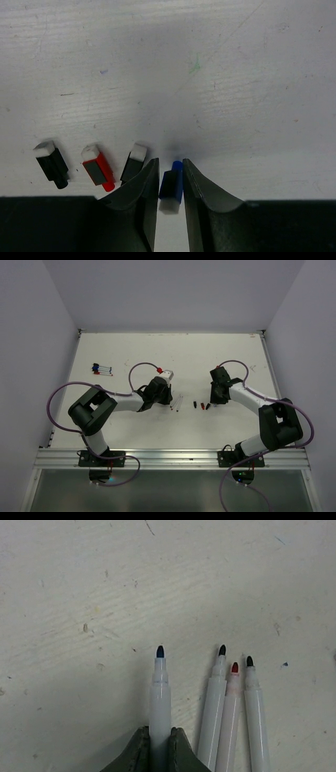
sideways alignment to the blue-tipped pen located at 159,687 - Left 0.2 cm
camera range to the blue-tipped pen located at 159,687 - 13.2 cm
